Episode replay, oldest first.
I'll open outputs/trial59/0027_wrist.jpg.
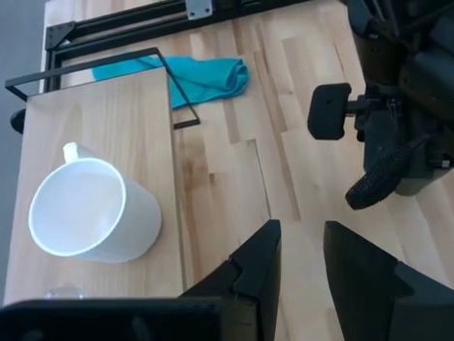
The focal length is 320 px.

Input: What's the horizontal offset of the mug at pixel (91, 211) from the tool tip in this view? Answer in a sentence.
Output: To line the gripper up with the mug at pixel (91, 211), it needs to move 19.0 centimetres to the left.
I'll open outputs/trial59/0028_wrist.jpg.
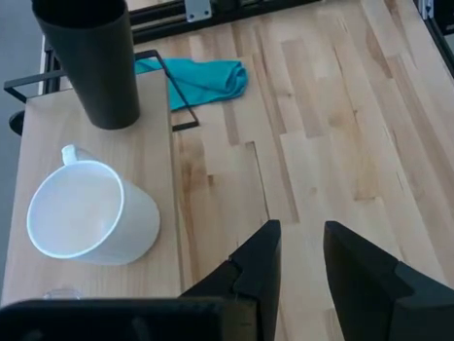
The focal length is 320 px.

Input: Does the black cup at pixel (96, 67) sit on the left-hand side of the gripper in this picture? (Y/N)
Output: Y
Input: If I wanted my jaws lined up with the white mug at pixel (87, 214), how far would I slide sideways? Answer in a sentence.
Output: The left/right displacement of the white mug at pixel (87, 214) relative to the tool tip is 19.4 centimetres to the left.
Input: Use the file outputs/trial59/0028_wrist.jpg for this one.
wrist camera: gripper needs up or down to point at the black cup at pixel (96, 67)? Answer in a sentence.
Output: To aim directly at the black cup at pixel (96, 67), the end effector must shift, in its own camera frame, up.
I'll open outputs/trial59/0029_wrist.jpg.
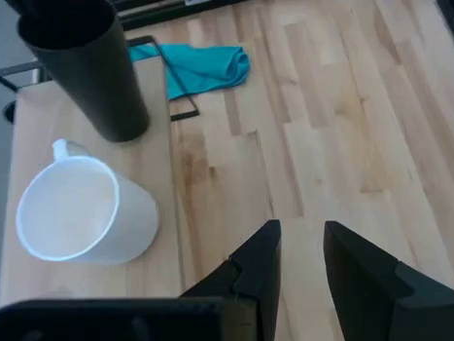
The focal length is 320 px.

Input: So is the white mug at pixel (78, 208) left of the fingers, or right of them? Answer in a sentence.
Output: For alignment with the white mug at pixel (78, 208), the direction of travel is left.
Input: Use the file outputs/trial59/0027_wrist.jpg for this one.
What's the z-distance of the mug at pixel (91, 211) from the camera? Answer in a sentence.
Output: As far as I can tell, the mug at pixel (91, 211) is 30.9 centimetres from the camera.
